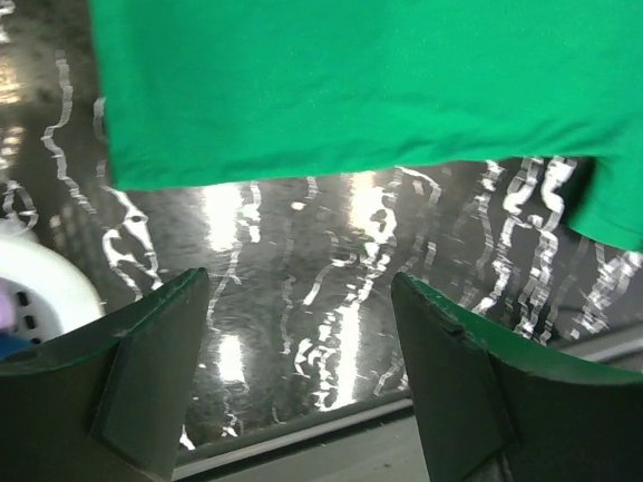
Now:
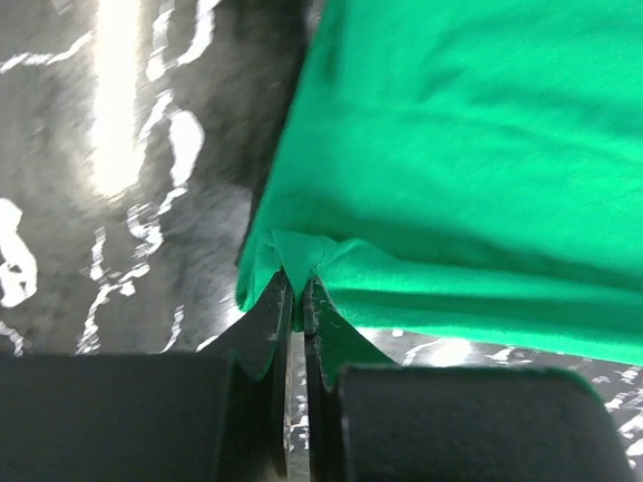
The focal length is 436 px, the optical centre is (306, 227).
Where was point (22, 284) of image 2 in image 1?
out of view
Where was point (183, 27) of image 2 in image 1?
out of view
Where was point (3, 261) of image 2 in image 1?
out of view
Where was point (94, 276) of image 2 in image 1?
out of view
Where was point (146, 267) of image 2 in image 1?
[11, 1]
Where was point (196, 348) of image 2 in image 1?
on the gripper
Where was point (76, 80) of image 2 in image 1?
out of view
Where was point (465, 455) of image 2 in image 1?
on the gripper
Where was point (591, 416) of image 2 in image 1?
on the gripper
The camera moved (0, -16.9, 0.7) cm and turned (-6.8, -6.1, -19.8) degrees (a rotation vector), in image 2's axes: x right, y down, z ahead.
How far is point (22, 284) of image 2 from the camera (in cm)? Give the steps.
Match in image 1: out of view, so can't triangulate
Estimated depth ≈ 17.3 cm
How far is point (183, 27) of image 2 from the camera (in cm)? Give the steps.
Match in image 1: out of view, so can't triangulate
Estimated depth ≈ 12.4 cm
